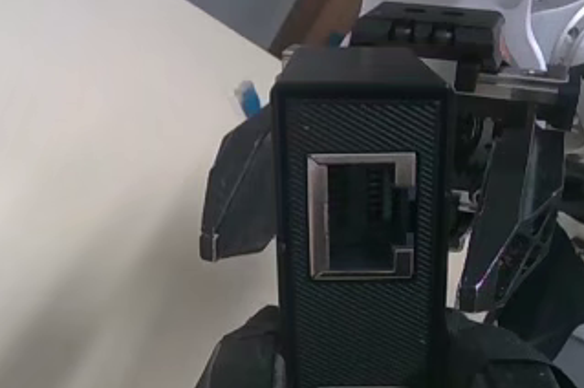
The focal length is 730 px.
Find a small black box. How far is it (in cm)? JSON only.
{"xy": [363, 116], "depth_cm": 8.4}
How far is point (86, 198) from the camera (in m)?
0.351
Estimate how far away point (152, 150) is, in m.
0.417
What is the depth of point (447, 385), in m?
0.086
